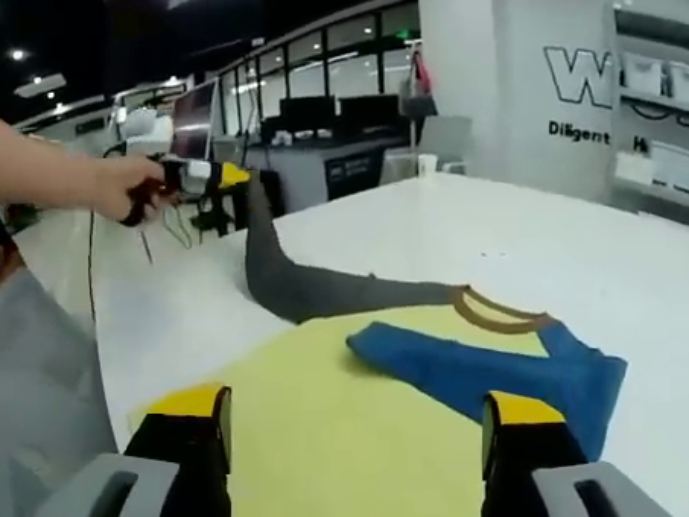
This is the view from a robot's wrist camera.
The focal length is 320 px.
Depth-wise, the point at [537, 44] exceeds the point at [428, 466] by 159.3 cm.
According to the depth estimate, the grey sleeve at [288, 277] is 50.3 cm from the camera.
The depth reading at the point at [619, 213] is 69.9 cm.
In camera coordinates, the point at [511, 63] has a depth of 203.0 cm.
